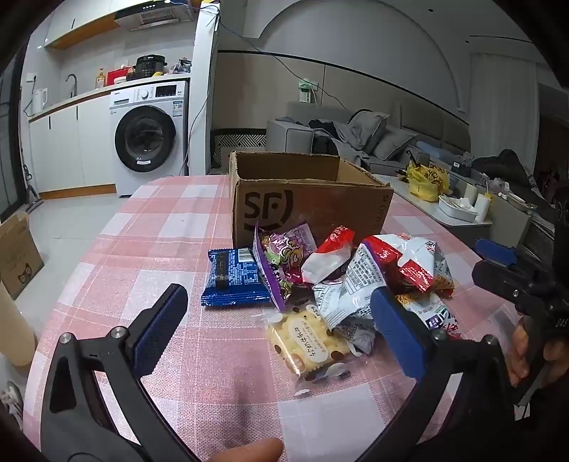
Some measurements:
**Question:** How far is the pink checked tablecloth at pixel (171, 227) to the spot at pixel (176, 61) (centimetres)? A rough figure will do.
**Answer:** About 235cm

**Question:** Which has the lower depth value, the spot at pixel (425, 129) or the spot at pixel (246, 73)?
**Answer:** The spot at pixel (246, 73)

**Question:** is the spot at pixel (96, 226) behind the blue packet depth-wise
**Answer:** Yes

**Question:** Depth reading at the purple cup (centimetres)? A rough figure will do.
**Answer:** I can't spot any purple cup.

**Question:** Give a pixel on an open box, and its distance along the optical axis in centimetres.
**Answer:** (309, 206), 34cm

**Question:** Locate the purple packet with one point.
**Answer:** (285, 265)

